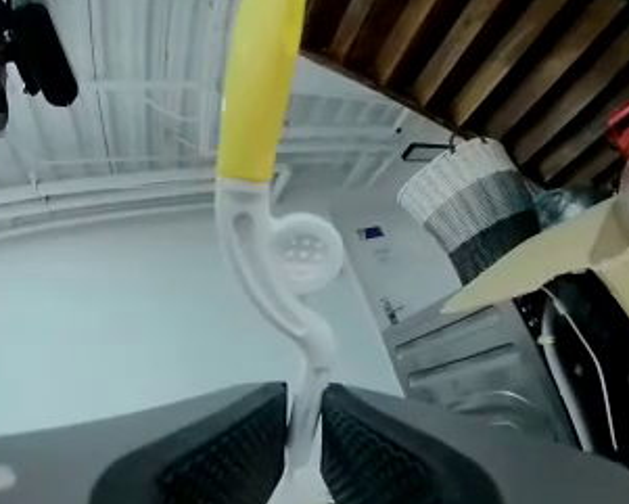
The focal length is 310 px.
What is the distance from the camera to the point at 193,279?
2.20m

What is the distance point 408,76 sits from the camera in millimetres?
1705

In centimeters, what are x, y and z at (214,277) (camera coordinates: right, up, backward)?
(-73.9, -18.9, -226.7)

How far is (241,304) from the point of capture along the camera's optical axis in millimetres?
2262

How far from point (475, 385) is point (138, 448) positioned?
0.85 meters

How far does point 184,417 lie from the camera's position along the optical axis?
0.08 m

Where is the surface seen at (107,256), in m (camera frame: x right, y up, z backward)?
(-1.473, -0.044, -2.015)

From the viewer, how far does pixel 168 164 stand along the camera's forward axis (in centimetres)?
210.3

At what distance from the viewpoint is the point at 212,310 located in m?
2.16

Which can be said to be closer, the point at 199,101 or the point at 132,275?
the point at 199,101

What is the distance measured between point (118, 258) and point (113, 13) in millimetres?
1562

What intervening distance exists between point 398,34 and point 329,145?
102.6 centimetres

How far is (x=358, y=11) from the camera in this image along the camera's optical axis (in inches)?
55.69

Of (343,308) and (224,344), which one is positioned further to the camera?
(343,308)

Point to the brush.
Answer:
(264, 44)

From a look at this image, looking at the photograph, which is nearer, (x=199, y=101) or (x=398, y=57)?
(x=398, y=57)

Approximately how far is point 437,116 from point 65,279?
2.69m

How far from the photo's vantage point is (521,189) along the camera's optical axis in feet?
3.01
